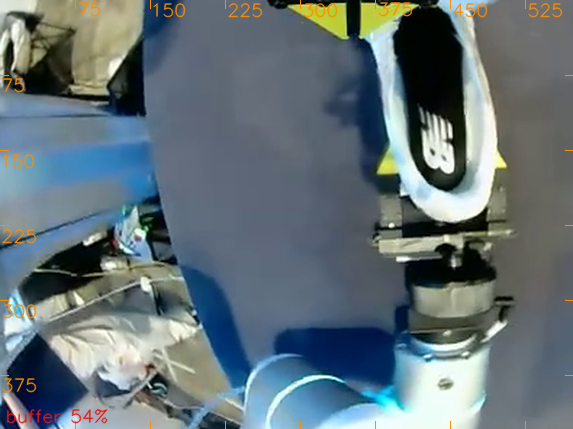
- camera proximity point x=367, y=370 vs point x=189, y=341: point x=367, y=370
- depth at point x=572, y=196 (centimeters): 23.8
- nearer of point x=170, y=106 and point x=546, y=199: point x=546, y=199
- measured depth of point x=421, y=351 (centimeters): 23.9
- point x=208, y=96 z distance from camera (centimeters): 35.2
